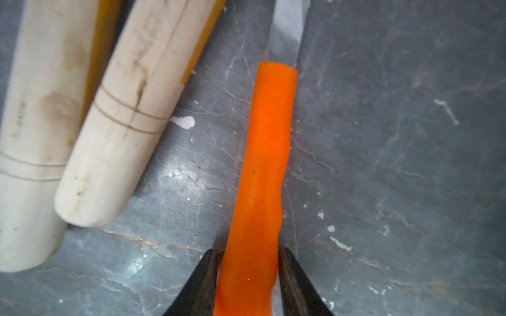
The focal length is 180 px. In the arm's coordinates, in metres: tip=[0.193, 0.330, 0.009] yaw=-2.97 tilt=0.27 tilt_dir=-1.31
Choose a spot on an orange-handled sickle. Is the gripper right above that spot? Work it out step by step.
Orange-handled sickle: at (239, 296)
Going straight down, the gripper lands at: (249, 258)
Error right in the image ≈ -0.004 m
Error up in the image ≈ -0.005 m
Image right, in the arm's axes = (cos(yaw), sin(yaw)) = (cos(-2.97), sin(-2.97)) = (-0.985, -0.171)
Image up, in the arm's axes = (-sin(yaw), cos(yaw)) = (0.171, -0.985)
Move = error right × image right + error up × image up = -0.004 × (-0.985, -0.171) + (-0.005) × (0.171, -0.985) = (0.003, 0.006) m
New position = tip + move = (0.193, 0.330) + (0.003, 0.006) = (0.196, 0.336) m
Distance to move = √(0.003² + 0.006²) = 0.007 m
Lined up (within 0.02 m)? 0.007 < 0.02, so yes
